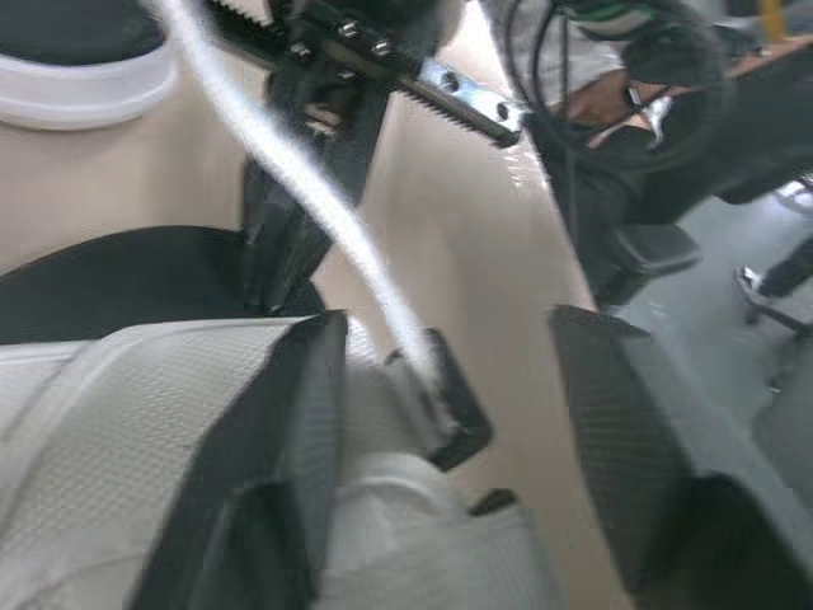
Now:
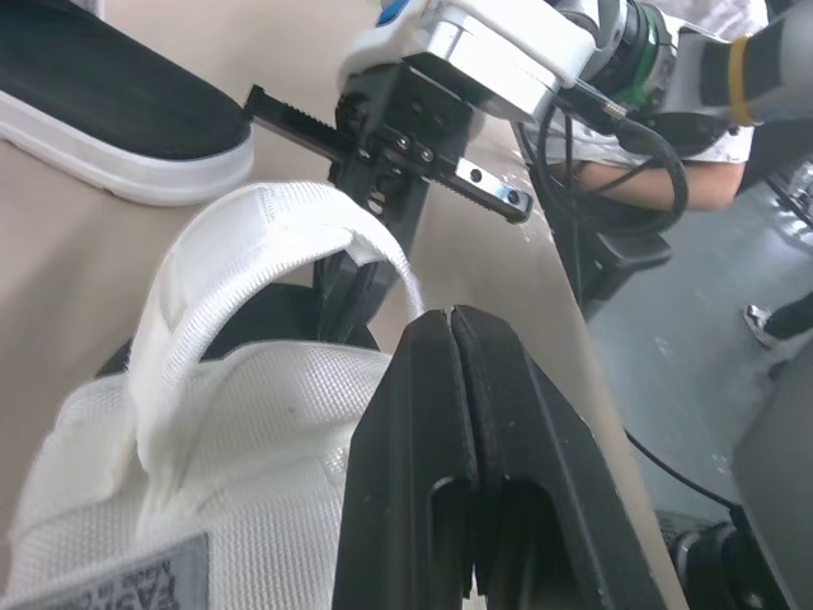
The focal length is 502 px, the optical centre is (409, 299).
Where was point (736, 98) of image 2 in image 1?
[771, 8]
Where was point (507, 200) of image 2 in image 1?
[493, 115]
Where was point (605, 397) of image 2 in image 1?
hidden
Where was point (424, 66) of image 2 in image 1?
out of view
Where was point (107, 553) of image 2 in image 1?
out of view
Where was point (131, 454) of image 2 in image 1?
out of view
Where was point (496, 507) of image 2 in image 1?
on the gripper
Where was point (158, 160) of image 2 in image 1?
[29, 64]
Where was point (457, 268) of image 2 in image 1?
[435, 216]
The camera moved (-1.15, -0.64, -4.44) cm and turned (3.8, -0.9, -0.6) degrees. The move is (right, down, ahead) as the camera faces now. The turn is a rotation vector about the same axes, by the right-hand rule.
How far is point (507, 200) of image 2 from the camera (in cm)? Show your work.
In image 1: (493, 115)
Lens distortion: small
Corrected for the turn = (493, 115) rotated by (-3.8, 0.9, 0.6) degrees = (501, 152)
Parallax in y = 152 - 200 = -48 px
Pixels from centre = 152 - 299 = -147 px
Depth = (focal length * move down - pixels from centre * move ahead) / parallax = (502 * (-0.64) - (-147) * (-4.44)) / (-48) = (-321.28 - 652.68) / (-48) = -973.96 / (-48) = 20.3 cm
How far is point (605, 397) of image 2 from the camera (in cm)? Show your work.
In image 1: hidden, so can't triangulate
Estimated depth: about 27.7 cm
